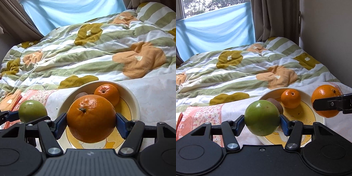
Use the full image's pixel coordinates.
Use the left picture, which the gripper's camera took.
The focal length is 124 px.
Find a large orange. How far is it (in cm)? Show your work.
Location: (90, 118)
Opposite edges: (66, 119), (116, 119)
Size in the image = 116 - 66 = 50 px
Real size ≈ 5.1 cm
Distance = focal length · real size / size in the image = 124 · 5.1 / 50 = 12.6 cm
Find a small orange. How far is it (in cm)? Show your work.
Location: (107, 94)
Opposite edges: (98, 86), (119, 99)
Size in the image = √((119 - 98)² + (99 - 86)²) = 25 px
Real size ≈ 5.5 cm
Distance = focal length · real size / size in the image = 124 · 5.5 / 25 = 27.3 cm
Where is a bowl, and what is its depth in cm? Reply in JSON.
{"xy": [135, 106], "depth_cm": 23.8}
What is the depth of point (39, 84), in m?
0.860
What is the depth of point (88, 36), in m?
0.886
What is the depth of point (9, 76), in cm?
98.7
